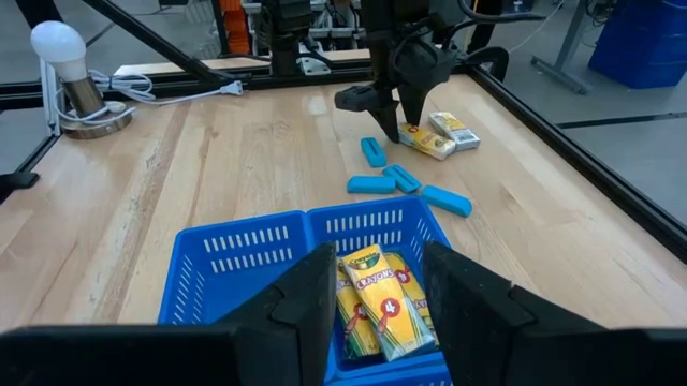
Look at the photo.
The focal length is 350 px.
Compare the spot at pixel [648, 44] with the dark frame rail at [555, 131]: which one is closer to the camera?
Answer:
The dark frame rail at [555, 131].
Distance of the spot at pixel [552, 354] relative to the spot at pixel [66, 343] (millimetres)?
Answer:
About 60 millimetres.
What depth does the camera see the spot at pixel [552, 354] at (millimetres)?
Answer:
About 49 millimetres.
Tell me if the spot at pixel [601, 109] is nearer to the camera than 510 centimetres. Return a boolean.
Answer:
True
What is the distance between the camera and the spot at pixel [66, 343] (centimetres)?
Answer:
About 3.5 centimetres.
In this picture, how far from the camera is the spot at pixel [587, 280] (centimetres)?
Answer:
About 32.4 centimetres.
